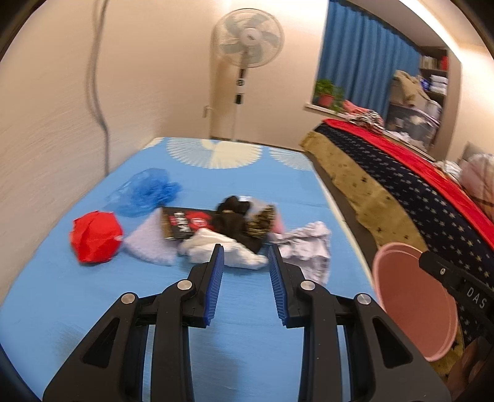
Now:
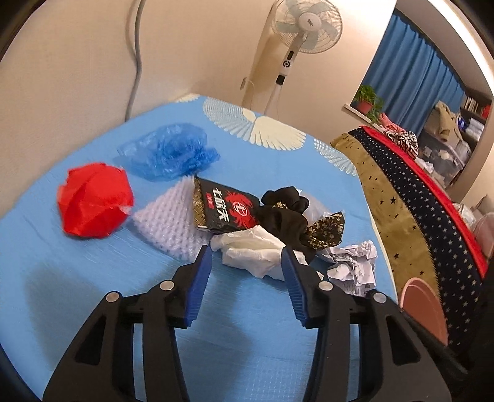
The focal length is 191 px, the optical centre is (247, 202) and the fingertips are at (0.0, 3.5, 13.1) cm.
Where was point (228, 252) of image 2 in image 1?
[191, 253]
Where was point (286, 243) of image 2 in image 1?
[233, 238]
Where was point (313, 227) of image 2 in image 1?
[252, 221]
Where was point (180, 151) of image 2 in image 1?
[151, 190]
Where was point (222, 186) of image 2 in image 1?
[183, 208]
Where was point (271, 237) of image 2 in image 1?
[219, 235]
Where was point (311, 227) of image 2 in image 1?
[250, 221]
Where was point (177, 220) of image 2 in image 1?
[155, 238]
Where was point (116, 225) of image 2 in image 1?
[114, 251]
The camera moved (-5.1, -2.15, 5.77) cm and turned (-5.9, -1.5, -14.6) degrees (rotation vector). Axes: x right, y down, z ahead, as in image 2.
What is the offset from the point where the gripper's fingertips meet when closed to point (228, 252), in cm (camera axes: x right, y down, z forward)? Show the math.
Same point in image 1: (191, 253)
Lens distortion: too large to triangulate
Depth by eye ≈ 14.1 cm
Right of the camera = (x − centre x) × depth / focal length = (228 − 247) × 14.1 / 191 = -1.4 cm
Down from the camera = (y − centre y) × depth / focal length = (252 − 202) × 14.1 / 191 = 3.7 cm
From the fingertips = (right, down, depth) − fingertips = (-1.4, 3.7, 14.1) − (0.0, 3.5, 13.1) = (-1.4, 0.2, 1.0) cm
Would the fingertips close on that exact spot? maybe
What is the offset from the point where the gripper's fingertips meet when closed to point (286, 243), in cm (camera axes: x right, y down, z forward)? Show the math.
Same point in image 1: (233, 238)
Lens distortion: small
With the camera's turn undone = (233, 238) rotated by (5.9, 1.5, 14.6) degrees = (232, 214)
Shift in x = 232 − 286 = -54 px
Pixels from centre = 232 − 247 = -15 px
Depth = (focal length × move right − pixels from centre × move ahead) / shift = (191 × (-5.1) − (-15) × 5.77) / (-54) = (-974.1 − (-86.55)) / (-54) = -887.55 / (-54) = 16.4 cm
Right of the camera ≈ 3.5 cm
Down from the camera ≈ 3.7 cm
From the fingertips = (right, down, depth) − fingertips = (3.5, 3.7, 16.4) − (0.0, 3.5, 13.1) = (3.5, 0.2, 3.3) cm
Would the fingertips close on that exact spot? no
